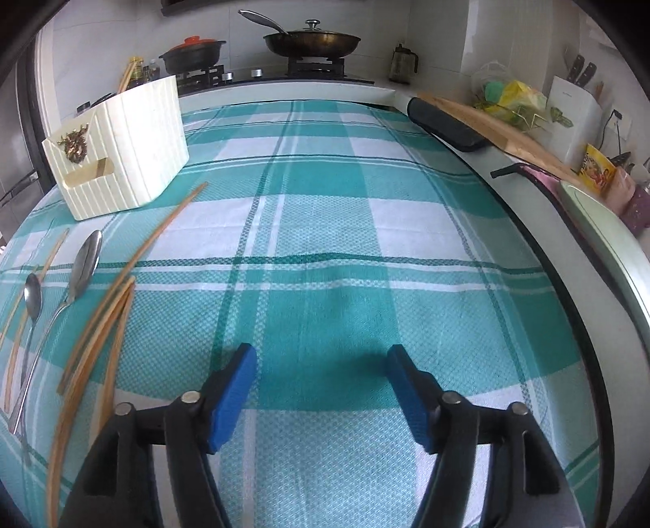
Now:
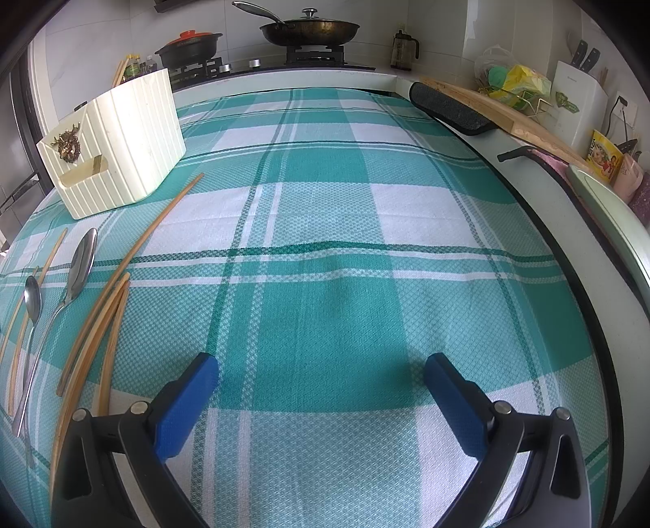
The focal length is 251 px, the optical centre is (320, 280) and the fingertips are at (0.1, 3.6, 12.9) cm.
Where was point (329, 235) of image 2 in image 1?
[329, 247]
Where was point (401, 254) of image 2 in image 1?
[397, 266]
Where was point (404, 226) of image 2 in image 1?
[400, 240]
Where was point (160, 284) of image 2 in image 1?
[166, 288]
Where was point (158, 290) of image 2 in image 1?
[164, 294]
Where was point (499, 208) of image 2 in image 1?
[490, 222]
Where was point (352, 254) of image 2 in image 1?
[352, 265]
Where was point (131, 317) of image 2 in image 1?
[137, 319]
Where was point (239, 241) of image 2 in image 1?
[243, 250]
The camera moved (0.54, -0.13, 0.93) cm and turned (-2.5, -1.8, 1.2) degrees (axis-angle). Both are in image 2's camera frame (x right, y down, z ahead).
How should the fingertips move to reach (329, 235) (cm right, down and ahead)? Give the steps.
Same point in image 1: (329, 247)
Lens distortion: small
With the camera's turn undone = (329, 247) rotated by (2.5, 1.8, -1.2) degrees = (336, 235)
Parallax in x = 336 - 329 = 7 px, too small to triangulate
Estimated depth ~ 15.9 cm
Right of the camera = (x - centre x) * depth / focal length = (329 - 320) * 15.9 / 251 = 0.6 cm
Down from the camera = (y - centre y) * depth / focal length = (235 - 280) * 15.9 / 251 = -2.9 cm
Offset = (right, down, depth) - fingertips = (0.6, -2.9, 15.9) - (0.1, 3.6, 12.9) = (0.5, -6.5, 3.0) cm
Between the fingers? no
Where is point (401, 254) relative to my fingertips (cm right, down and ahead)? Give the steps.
Same point in image 1: (397, 266)
Lens distortion: small
With the camera's turn undone = (397, 266) rotated by (2.5, 1.8, -1.2) degrees = (406, 253)
Parallax in x = 406 - 401 = 5 px, too small to triangulate
Estimated depth ~ 15.1 cm
Right of the camera ~ 5.1 cm
Down from the camera ~ -1.6 cm
Offset = (right, down, depth) - fingertips = (5.1, -1.6, 15.1) - (0.1, 3.6, 12.9) = (5.0, -5.2, 2.2) cm
Between the fingers? no
